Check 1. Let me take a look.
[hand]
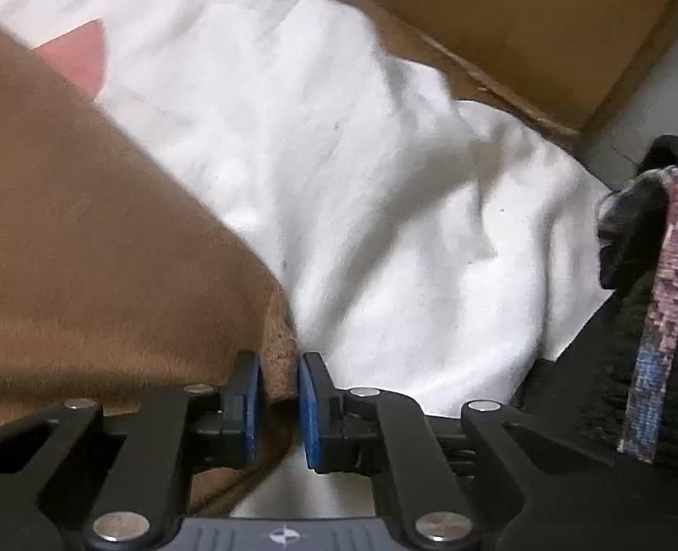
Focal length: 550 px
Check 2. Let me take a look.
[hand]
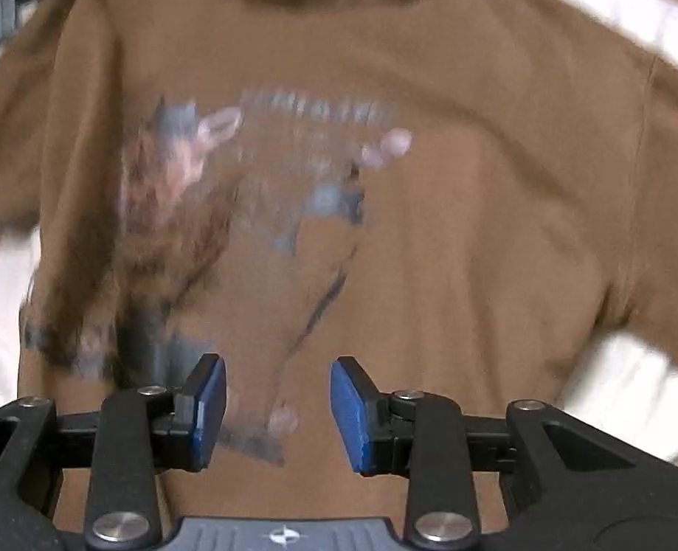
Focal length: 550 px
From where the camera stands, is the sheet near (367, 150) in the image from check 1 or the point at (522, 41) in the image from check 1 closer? the sheet near (367, 150) in the image from check 1
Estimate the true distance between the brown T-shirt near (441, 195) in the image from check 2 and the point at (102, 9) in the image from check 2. approx. 364mm
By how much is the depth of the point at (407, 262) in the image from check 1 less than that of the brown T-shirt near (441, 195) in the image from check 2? 168mm
